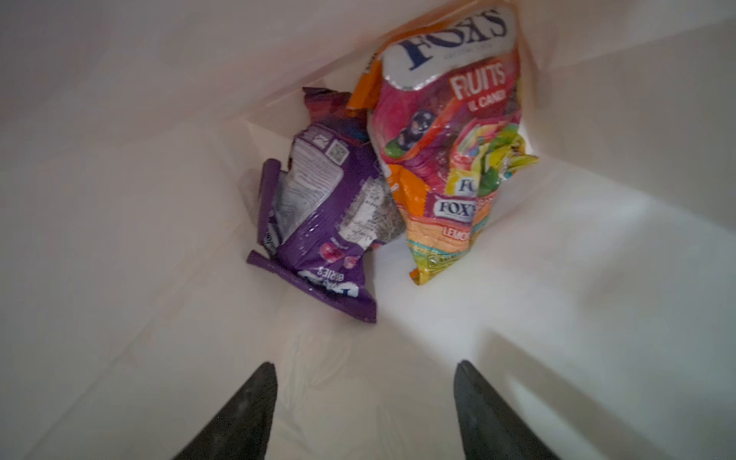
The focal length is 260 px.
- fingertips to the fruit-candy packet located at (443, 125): 11.4 centimetres
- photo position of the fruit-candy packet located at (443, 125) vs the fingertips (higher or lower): higher
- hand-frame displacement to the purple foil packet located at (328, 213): 2.3 centimetres to the left; 2.0 centimetres up; 9.0 centimetres forward
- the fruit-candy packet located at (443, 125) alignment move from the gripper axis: 4.1 centimetres to the right; 7.1 centimetres up
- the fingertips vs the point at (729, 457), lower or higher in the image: higher
